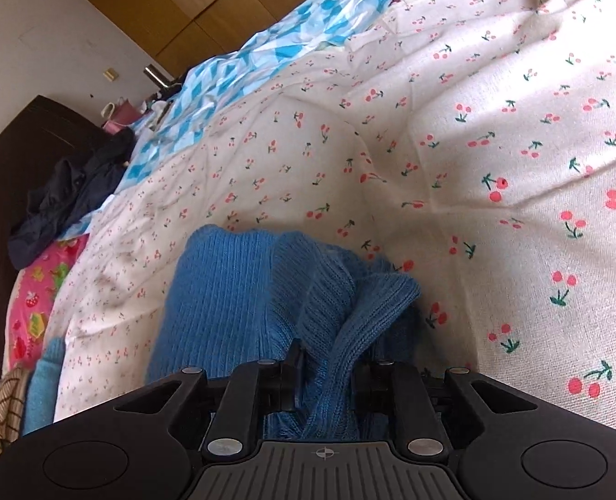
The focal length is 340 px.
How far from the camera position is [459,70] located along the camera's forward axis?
0.236 m

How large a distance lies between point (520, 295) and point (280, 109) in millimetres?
293

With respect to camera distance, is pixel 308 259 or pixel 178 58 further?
pixel 178 58

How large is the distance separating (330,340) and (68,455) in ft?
0.330

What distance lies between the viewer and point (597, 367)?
8.3 cm

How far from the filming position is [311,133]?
11.43 inches

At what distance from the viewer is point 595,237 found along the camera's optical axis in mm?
107

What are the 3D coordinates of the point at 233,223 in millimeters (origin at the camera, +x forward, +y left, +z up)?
(312, 69, 25)

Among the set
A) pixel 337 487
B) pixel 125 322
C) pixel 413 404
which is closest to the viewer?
pixel 337 487

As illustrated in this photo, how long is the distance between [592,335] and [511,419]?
67 mm

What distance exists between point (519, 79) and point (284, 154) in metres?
0.221

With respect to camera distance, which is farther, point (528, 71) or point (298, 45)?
point (298, 45)

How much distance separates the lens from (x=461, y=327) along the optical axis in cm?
12.6

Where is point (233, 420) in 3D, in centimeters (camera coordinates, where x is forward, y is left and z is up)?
(6.5, 1.6, -3.6)

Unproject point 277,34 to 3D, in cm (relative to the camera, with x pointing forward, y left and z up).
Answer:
(78.5, 8.9, 58.1)

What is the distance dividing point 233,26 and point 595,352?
7.777 ft

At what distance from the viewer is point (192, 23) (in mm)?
1804

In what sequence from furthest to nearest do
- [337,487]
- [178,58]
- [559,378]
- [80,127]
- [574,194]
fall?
[178,58], [80,127], [574,194], [559,378], [337,487]

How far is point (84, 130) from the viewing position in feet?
4.188

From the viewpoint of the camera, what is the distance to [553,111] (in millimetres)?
154

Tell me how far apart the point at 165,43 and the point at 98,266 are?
2.057 meters

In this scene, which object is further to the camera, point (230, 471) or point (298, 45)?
point (298, 45)

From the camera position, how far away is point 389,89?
288mm
